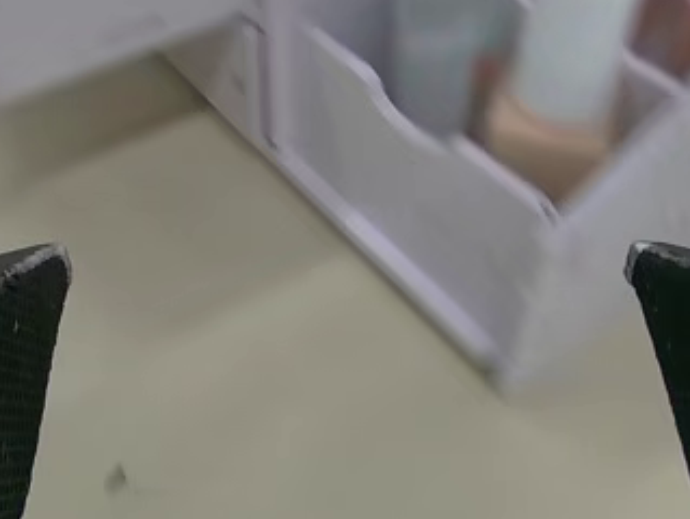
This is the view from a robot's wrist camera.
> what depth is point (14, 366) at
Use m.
0.081 m
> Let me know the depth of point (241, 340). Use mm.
257 mm
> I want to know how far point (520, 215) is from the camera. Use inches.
8.3 in
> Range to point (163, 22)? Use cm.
24.0 cm
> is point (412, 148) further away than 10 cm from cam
yes
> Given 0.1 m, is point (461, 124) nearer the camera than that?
no
